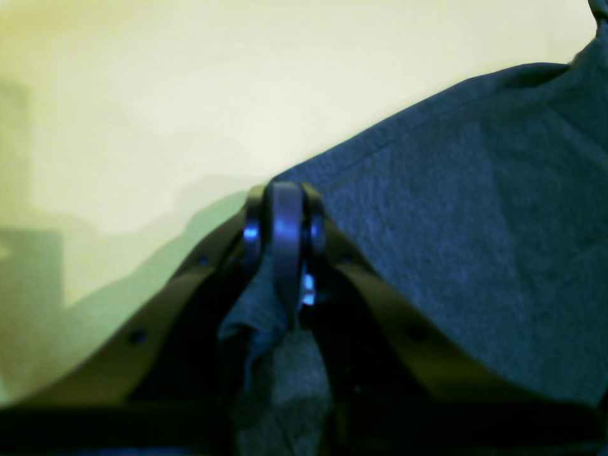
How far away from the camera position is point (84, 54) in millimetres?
105

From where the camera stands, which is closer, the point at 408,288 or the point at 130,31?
the point at 130,31

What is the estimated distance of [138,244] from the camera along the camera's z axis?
0.111 m

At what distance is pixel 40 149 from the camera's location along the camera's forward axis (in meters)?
0.097

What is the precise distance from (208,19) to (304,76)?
0.045 metres

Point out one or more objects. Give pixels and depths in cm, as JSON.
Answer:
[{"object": "T-shirt", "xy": [498, 253], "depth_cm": 20.3}]

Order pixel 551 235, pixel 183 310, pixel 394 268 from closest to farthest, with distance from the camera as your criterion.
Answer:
pixel 183 310 < pixel 394 268 < pixel 551 235

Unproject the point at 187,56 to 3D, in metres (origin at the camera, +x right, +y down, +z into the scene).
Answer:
(-0.043, -0.063, 0.123)

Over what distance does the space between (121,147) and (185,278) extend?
0.188 feet

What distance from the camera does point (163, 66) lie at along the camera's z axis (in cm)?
11.9

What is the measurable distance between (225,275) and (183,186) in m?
0.047

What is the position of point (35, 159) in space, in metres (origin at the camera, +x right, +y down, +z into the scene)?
(-0.080, -0.021, 0.096)

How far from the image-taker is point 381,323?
0.070 meters

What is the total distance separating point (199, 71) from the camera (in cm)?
12.6

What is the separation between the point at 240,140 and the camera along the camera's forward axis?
0.439 ft

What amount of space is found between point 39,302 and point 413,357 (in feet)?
0.340

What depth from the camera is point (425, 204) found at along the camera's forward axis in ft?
0.595

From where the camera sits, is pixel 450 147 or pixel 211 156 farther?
pixel 450 147
